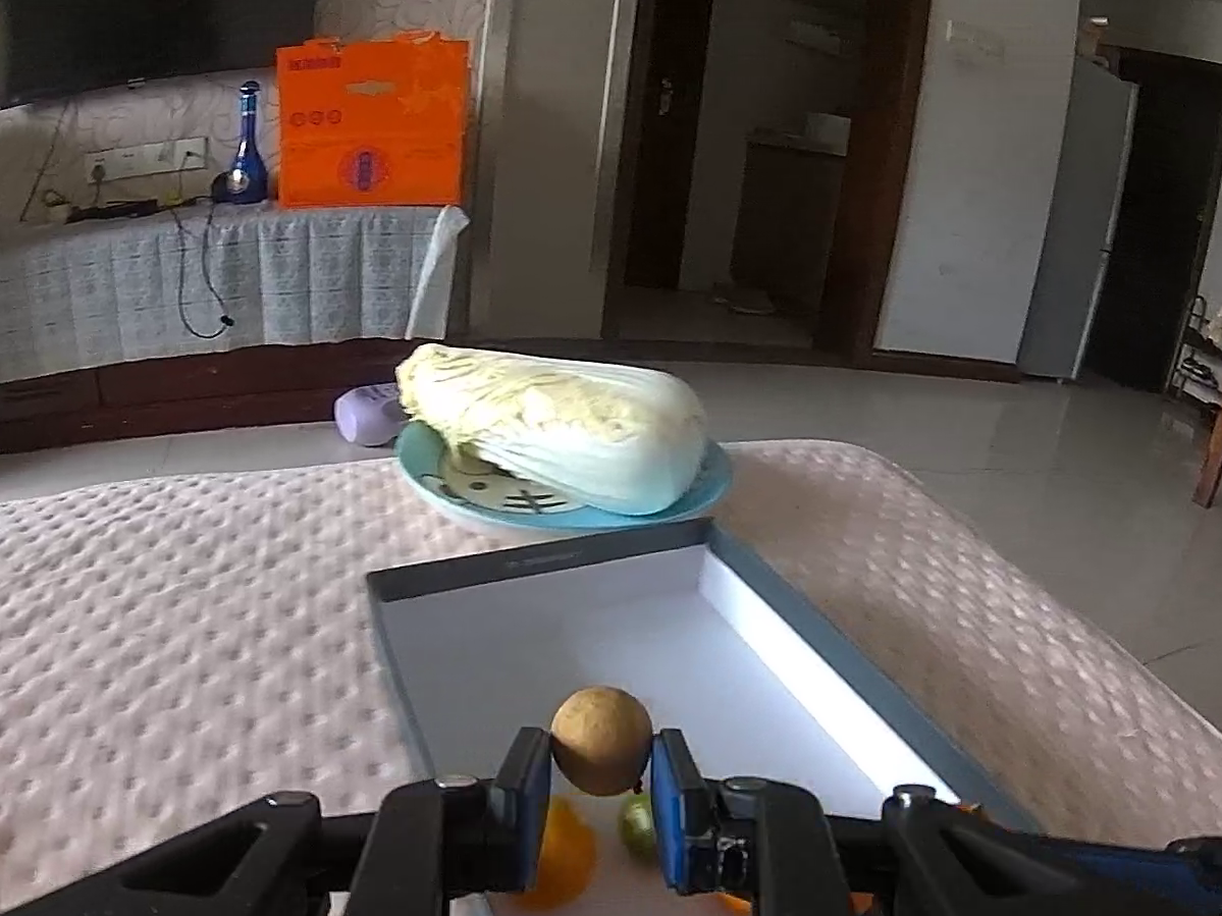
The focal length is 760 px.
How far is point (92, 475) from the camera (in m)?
1.39
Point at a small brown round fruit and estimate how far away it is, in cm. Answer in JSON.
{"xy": [600, 754], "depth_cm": 14.9}
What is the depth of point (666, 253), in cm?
327.8
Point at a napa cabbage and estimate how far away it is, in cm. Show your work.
Pixel: (553, 426)
Edges: (543, 486), (558, 360)
Span in the image = √((558 − 543)² + (486 − 360)²) = 127 px
True span ≈ 7.5 cm
Distance from the camera = focal length × true span ÷ span in the image = 760 × 7.5 ÷ 127 = 44.9 cm
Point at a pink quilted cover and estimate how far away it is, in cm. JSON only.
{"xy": [93, 644], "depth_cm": 31.1}
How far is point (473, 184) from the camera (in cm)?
183.0
